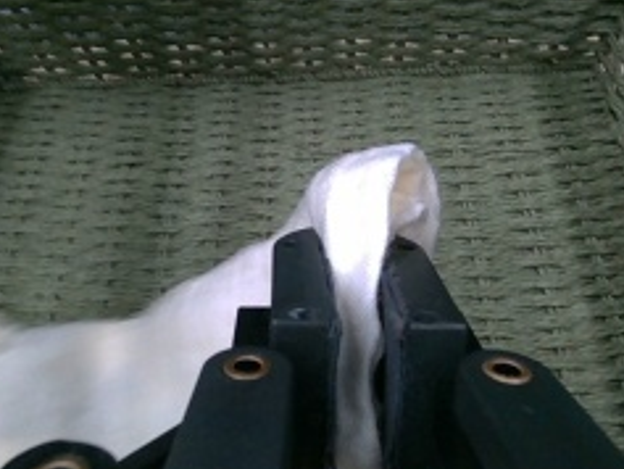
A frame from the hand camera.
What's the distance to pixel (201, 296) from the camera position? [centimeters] 25.2 cm
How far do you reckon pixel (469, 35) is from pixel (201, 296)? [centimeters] 20.2 cm
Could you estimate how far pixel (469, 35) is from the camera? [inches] 12.4 in
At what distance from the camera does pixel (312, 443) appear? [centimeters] 7.6 cm
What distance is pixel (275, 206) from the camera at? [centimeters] 29.5 cm
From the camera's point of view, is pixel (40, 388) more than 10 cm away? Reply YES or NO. YES
